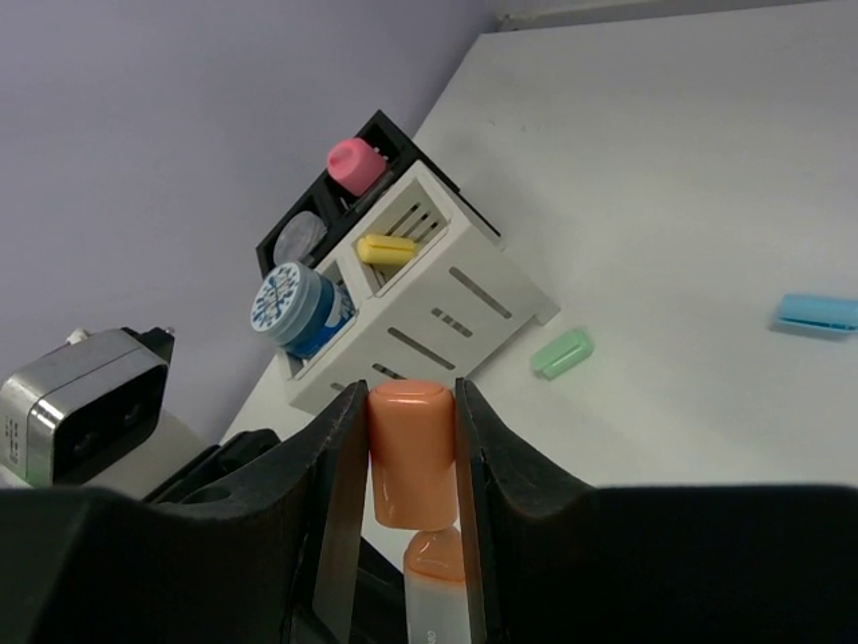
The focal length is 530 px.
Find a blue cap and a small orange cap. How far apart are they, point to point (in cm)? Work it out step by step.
Blue cap: at (826, 314), depth ≈ 29.4 cm
Small orange cap: at (412, 423), depth ≈ 13.5 cm
Gap in the image plane ≈ 22.8 cm
Depth gap = 29.4 − 13.5 = 15.9 cm
Straight-line distance = √(gap in the image plane² + depth gap²) = √(22.8² + 15.9²) = 27.8 cm
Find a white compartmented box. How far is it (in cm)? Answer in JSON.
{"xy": [433, 315], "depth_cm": 38.4}
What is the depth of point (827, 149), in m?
0.350
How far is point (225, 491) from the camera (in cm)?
7.6
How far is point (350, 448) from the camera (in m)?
0.107
